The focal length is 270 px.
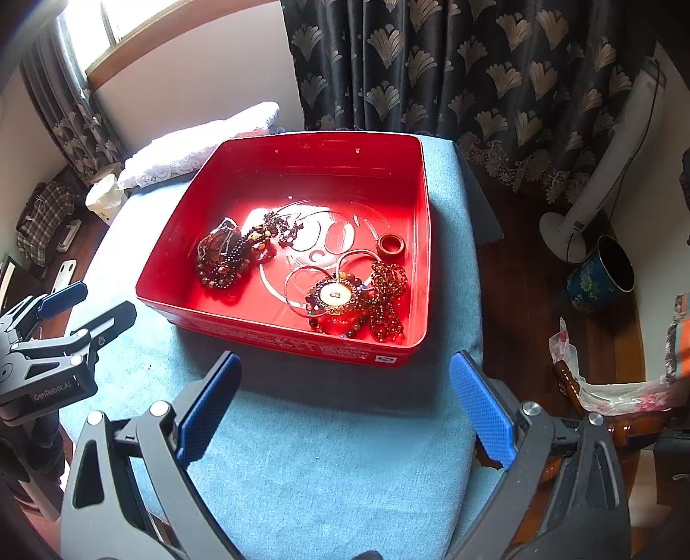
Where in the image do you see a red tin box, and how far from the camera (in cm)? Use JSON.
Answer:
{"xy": [302, 142], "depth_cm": 27.8}

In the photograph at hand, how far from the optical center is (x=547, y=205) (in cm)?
92.5

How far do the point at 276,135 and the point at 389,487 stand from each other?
14.60 inches

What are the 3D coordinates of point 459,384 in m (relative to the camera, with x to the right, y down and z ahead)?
(0.048, 0.043, 0.099)

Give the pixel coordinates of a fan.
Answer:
(604, 181)

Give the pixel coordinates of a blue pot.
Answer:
(600, 272)

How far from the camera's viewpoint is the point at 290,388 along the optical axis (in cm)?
20.6

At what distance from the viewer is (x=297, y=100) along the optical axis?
738 mm

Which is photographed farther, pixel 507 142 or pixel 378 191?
pixel 507 142

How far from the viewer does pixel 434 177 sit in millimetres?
305

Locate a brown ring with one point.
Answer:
(390,246)

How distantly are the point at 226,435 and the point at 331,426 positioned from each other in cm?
9.5

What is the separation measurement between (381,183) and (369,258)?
111 millimetres

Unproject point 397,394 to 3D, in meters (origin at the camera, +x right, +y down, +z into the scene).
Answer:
(0.041, 0.090, 0.199)

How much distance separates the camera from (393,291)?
22.8cm

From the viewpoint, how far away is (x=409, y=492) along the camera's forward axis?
15.7 centimetres

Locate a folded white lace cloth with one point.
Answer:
(194, 147)

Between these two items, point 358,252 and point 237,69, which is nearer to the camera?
point 358,252

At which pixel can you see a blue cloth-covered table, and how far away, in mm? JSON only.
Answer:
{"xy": [324, 431], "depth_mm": 188}

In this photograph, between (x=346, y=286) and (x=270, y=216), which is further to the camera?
(x=270, y=216)

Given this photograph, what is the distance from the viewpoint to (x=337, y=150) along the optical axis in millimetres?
284

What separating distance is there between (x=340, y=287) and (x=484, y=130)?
930 mm

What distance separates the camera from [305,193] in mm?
308
